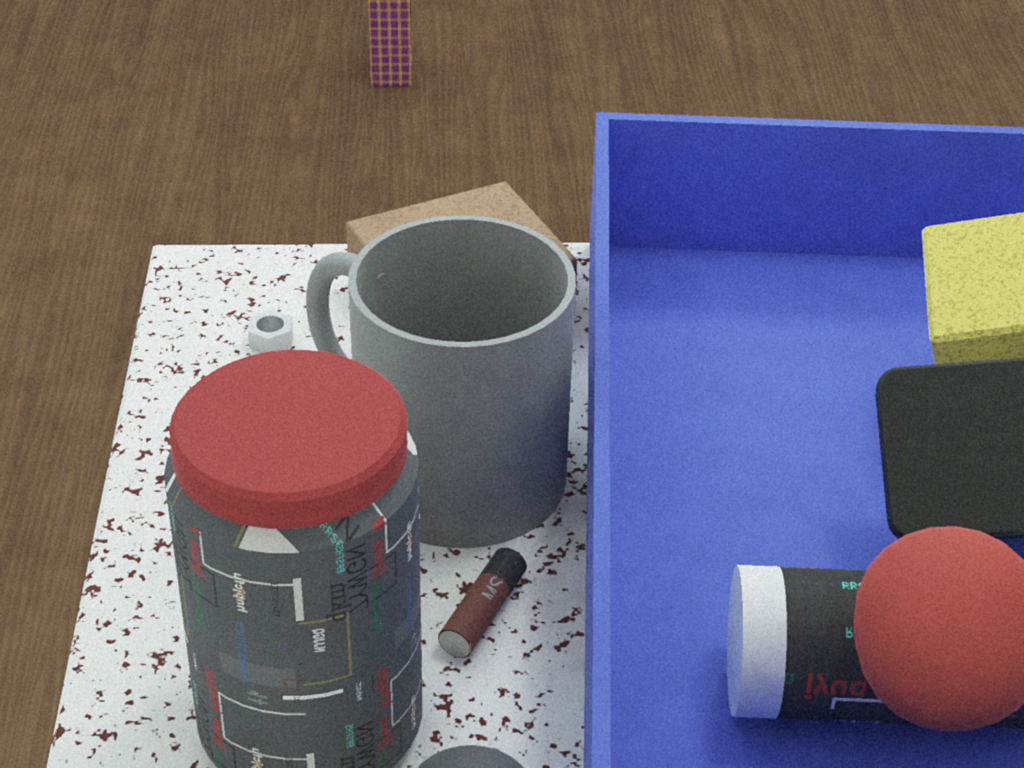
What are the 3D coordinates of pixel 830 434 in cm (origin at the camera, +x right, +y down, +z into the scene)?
(13.8, 2.2, 79.9)

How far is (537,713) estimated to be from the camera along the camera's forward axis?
2.216 feet

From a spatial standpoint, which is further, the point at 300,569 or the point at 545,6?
the point at 545,6

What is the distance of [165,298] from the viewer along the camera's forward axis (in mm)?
873

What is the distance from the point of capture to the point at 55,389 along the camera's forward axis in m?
1.79

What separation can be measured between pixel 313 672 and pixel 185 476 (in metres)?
0.08

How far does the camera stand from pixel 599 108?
2232 mm

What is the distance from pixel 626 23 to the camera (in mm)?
2405

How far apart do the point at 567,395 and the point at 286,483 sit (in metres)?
0.20

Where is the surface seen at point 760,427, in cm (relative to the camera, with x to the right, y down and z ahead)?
(10.8, 1.9, 80.2)

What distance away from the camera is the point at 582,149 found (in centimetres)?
215.7

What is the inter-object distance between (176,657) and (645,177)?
0.34 meters

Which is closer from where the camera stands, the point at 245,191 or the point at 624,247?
the point at 624,247

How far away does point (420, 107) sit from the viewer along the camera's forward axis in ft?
7.30

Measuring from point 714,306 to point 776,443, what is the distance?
101 millimetres

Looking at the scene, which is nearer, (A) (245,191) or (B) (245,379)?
(B) (245,379)

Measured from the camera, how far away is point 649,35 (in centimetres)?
238.0
